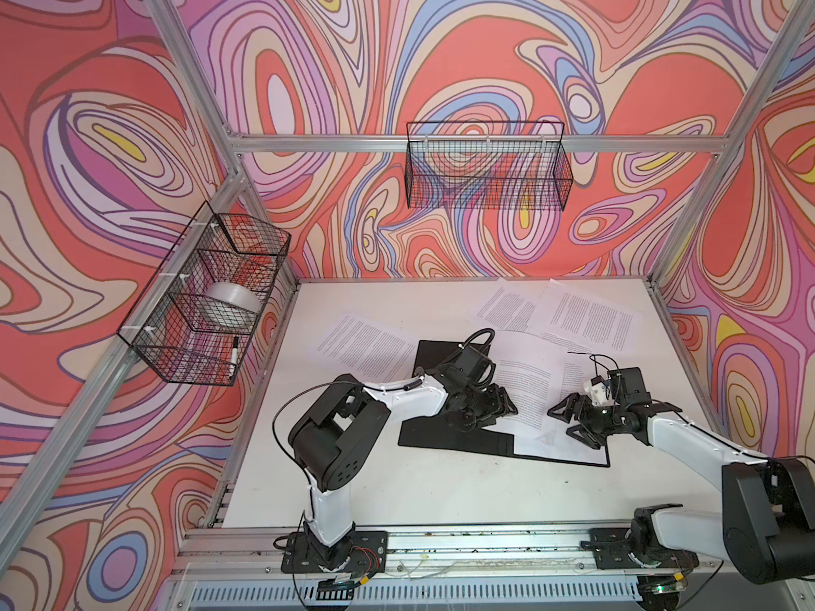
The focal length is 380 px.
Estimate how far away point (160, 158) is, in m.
0.72
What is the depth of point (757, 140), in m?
0.86
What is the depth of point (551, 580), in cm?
72.4
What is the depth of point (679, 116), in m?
0.91
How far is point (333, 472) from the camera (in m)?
0.47
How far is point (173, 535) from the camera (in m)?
0.73
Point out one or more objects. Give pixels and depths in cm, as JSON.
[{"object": "white tape roll", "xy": [226, 306], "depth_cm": 71.3}]
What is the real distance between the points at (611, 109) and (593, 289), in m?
0.53
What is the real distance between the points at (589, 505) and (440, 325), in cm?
58.9
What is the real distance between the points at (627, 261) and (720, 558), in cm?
92.3
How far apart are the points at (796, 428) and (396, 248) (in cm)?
106.2
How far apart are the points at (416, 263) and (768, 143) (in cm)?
93.4
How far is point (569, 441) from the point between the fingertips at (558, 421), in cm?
5.0
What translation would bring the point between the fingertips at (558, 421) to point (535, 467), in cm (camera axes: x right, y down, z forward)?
-5.9, 9.7, -2.6
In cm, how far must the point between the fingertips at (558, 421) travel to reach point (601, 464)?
12.7
